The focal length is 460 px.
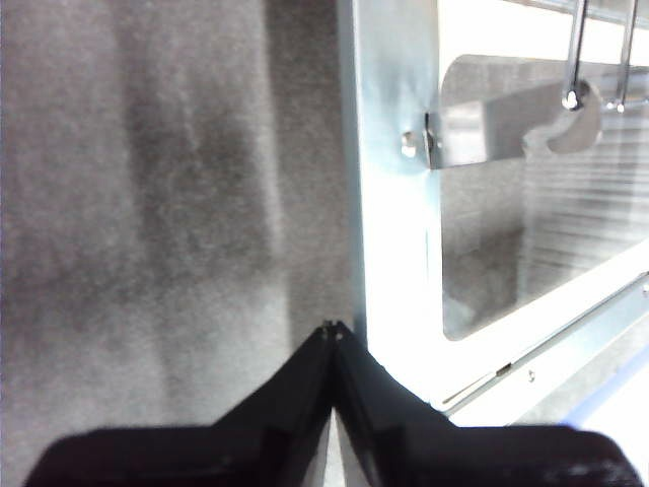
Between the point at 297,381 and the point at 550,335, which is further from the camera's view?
the point at 550,335

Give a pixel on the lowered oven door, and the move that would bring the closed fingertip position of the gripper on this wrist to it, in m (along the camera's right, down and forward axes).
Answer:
(390, 203), offset (0.014, -0.040, -0.005)

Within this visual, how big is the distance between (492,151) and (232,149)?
11.4cm

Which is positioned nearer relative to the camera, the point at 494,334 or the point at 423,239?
the point at 423,239

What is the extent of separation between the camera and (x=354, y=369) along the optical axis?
99 millimetres

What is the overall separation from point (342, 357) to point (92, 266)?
2.66 inches

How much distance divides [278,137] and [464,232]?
107 millimetres

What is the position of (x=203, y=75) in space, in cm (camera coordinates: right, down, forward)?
(-3.5, -4.6, 12.7)

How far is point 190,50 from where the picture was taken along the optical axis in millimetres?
124

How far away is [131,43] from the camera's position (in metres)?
0.114

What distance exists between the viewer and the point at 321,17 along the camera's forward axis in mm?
147

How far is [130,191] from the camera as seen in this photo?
4.73 inches

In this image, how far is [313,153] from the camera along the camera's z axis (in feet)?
0.506

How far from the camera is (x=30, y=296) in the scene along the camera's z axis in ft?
0.362

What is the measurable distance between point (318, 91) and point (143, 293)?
0.272ft

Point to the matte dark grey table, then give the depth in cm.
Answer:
(133,203), 12.1 cm

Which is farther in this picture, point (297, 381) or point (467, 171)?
point (467, 171)

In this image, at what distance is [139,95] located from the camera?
118 millimetres

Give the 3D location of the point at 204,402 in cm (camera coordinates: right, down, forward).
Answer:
(-4.0, 4.9, 14.4)
